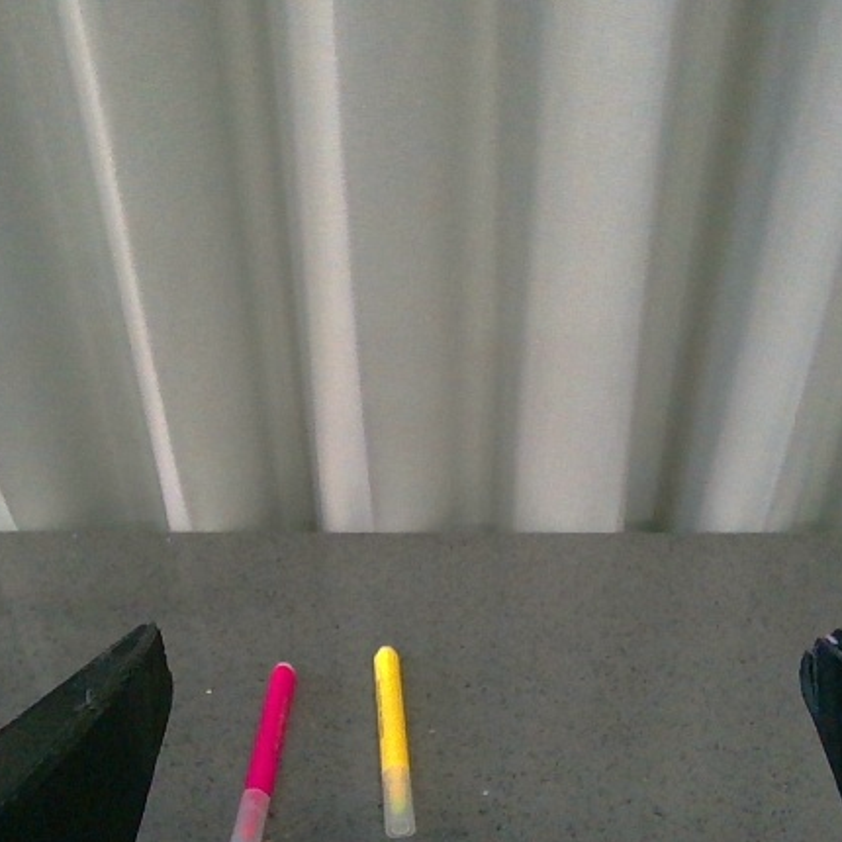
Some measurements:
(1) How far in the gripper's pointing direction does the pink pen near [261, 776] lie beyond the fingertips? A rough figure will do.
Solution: 8in
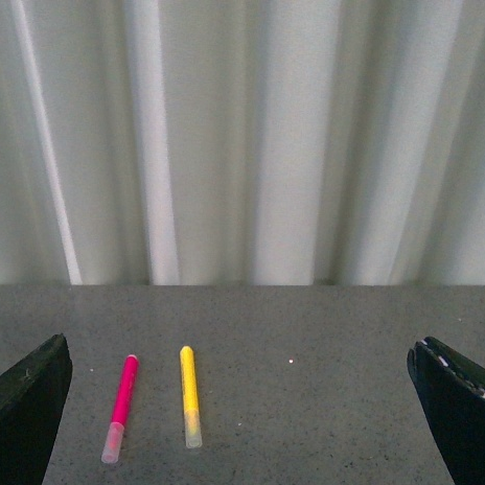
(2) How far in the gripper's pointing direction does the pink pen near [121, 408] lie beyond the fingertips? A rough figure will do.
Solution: 9in
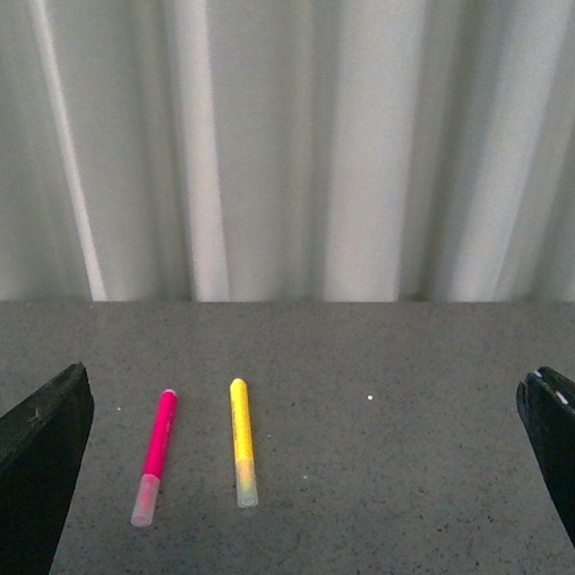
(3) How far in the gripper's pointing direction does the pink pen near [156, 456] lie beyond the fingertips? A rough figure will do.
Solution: 9in
